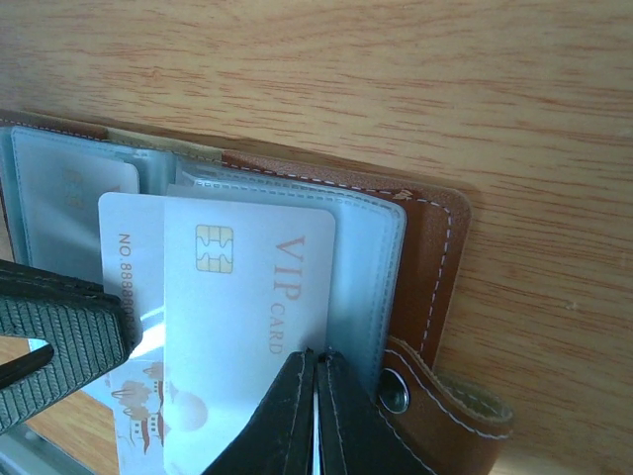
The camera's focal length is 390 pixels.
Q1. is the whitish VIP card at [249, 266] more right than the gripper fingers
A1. No.

